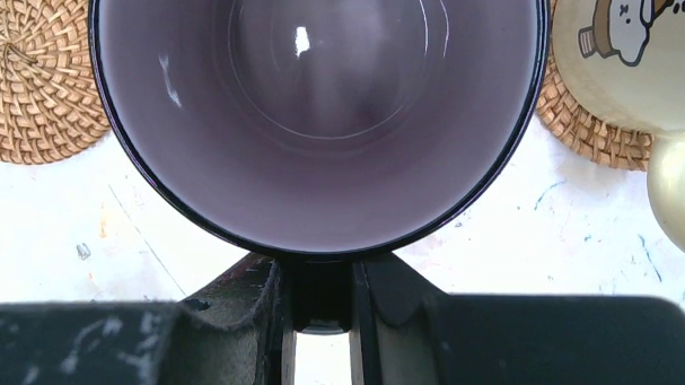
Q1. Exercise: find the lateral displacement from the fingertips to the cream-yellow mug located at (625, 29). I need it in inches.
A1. right 3.4 inches

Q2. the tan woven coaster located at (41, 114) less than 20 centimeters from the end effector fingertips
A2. yes

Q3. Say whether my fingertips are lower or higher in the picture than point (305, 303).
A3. higher

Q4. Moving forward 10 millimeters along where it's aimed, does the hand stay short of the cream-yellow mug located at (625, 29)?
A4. yes

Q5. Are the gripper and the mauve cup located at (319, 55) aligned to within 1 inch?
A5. no

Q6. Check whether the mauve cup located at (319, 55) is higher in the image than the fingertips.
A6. yes

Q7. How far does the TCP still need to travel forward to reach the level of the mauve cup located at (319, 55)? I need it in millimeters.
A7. about 32 millimeters

